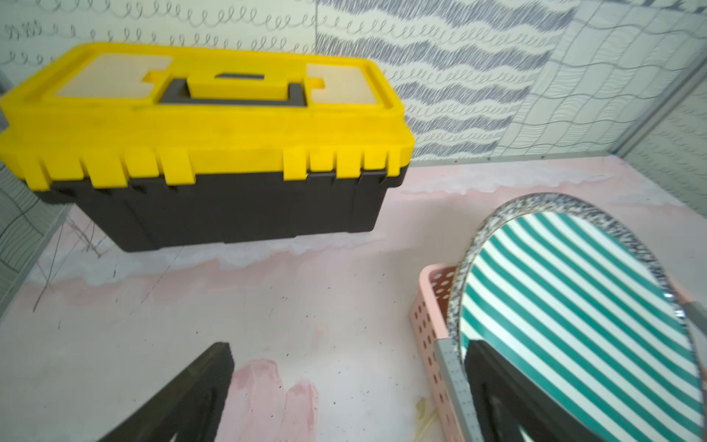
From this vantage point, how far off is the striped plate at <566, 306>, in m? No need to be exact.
Approximately 0.25m
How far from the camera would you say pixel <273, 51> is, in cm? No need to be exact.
Approximately 32cm
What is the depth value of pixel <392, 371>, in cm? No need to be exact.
Approximately 26cm
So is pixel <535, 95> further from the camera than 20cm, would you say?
Yes
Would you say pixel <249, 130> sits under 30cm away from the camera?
Yes
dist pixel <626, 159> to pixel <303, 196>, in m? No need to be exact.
Approximately 0.85m
